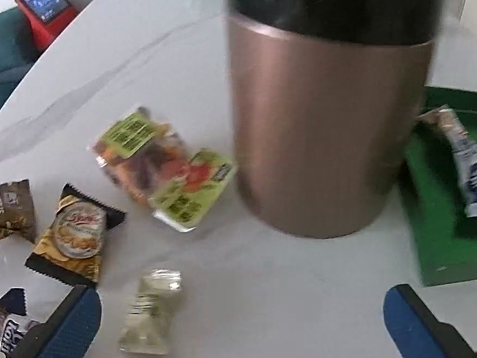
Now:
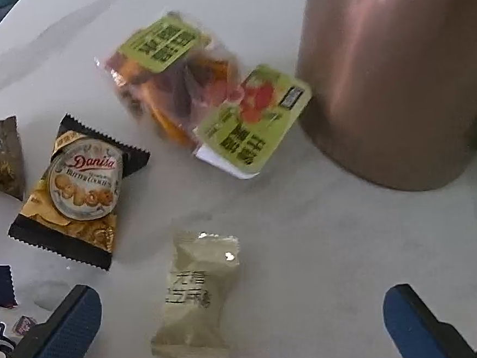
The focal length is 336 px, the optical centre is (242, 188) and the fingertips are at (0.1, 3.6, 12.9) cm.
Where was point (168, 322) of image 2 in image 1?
[129, 327]
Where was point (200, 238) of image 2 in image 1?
[156, 273]
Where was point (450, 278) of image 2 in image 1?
[355, 305]
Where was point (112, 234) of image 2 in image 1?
[97, 269]
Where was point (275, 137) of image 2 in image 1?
[208, 202]
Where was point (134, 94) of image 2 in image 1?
[112, 172]
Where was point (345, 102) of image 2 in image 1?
[260, 177]
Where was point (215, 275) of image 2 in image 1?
[163, 297]
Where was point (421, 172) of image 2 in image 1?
[324, 225]
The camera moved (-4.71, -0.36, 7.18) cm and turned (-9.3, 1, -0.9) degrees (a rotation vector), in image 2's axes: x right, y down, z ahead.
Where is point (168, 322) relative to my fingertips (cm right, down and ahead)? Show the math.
Same point in image 1: (129, 327)
Lens distortion: too large to triangulate
Estimated depth ≈ 14.6 cm
Right of the camera ≈ -3.5 cm
Down from the camera ≈ 6.3 cm
Offset = (right, down, depth) − fingertips = (-3.5, 6.3, 14.6) − (0.1, 3.6, 12.9) = (-3.6, 2.7, 1.7) cm
If I closed now, would that point be between the fingertips? no
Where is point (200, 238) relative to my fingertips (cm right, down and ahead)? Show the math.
Same point in image 1: (156, 273)
Lens distortion: too large to triangulate
Estimated depth ≈ 17.7 cm
Right of the camera = (x − centre x) × depth / focal length = (200 − 242) × 17.7 / 336 = -2.2 cm
Down from the camera = (y − centre y) × depth / focal length = (238 − 188) × 17.7 / 336 = 2.6 cm
Offset = (right, down, depth) − fingertips = (-2.2, 2.6, 17.7) − (0.1, 3.6, 12.9) = (-2.3, -1.0, 4.8) cm
If I closed now, would that point be between the fingertips? no
